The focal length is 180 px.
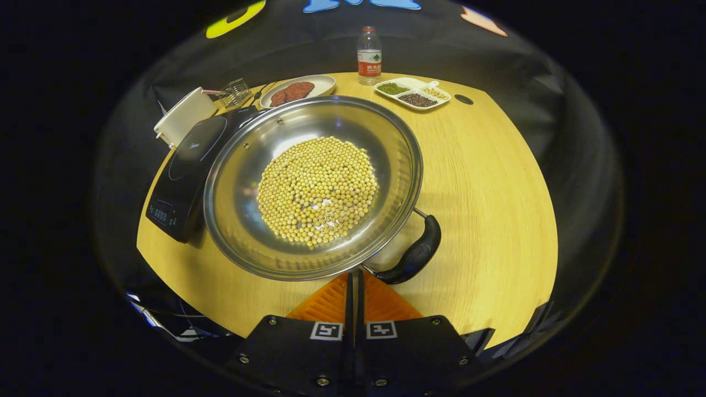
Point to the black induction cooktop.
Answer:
(187, 160)

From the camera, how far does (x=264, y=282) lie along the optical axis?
0.193 metres

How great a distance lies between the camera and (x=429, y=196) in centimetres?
23.7

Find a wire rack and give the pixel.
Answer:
(234, 91)

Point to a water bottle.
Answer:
(368, 55)

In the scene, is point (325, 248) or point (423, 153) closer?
point (325, 248)

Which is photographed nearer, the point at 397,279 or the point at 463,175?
the point at 397,279

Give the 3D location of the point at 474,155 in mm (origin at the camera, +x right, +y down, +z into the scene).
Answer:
(220, -99, 260)

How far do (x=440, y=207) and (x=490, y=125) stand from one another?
0.304 m

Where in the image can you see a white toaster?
(182, 116)

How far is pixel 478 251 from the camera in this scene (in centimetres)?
19.1

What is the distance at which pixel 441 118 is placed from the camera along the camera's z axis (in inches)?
11.97

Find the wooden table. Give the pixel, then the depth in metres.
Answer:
(485, 182), 0.236 metres

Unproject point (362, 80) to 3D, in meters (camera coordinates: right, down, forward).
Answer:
(0.022, -0.379, 0.376)

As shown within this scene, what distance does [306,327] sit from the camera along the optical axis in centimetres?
6.3

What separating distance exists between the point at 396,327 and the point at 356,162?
0.212 metres

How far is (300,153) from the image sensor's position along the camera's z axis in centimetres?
24.8

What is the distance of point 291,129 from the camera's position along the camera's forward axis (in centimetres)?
24.7

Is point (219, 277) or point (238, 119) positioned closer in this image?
point (219, 277)

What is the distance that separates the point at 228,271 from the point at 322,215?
184 mm

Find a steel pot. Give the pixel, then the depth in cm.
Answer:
[242, 182], 22.4 cm

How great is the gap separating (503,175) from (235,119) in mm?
551

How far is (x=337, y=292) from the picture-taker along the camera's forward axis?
4.40 inches
